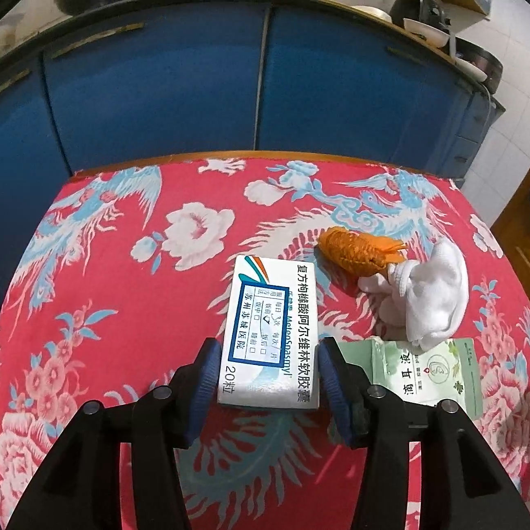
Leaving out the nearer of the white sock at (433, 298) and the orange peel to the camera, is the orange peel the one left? yes
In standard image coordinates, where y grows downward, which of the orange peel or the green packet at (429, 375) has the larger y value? the green packet
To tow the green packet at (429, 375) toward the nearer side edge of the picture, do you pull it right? yes
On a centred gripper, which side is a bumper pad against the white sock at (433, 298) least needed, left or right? left
